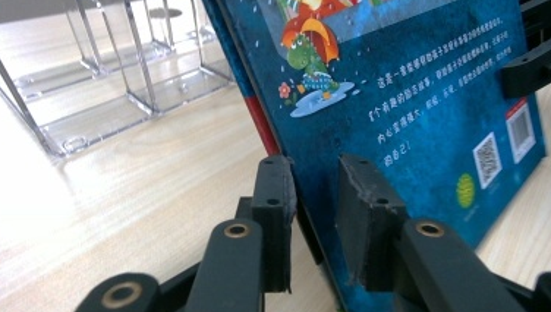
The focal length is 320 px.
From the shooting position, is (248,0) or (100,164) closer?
(248,0)

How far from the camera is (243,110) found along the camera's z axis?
0.277 meters

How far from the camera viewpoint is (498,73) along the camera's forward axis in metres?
0.187

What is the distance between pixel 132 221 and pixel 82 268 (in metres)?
0.033

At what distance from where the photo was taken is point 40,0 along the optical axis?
1.289 metres

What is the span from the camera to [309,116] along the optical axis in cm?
10.3

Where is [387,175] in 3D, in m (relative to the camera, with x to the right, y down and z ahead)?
(0.044, 0.008, 0.124)

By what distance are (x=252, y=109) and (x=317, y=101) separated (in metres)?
0.021

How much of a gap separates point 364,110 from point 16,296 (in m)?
0.177

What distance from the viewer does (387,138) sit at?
4.92 inches

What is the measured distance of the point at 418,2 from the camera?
0.144 metres

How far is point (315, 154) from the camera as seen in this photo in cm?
10.5

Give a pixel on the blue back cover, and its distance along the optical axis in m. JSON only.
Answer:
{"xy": [418, 91], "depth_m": 0.141}

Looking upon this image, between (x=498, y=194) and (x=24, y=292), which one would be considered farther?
(x=498, y=194)

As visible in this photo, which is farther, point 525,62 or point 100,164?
point 100,164

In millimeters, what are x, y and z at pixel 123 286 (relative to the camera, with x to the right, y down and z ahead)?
(-26, 23, 56)

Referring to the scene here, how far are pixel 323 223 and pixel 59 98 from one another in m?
0.276

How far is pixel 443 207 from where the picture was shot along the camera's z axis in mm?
155
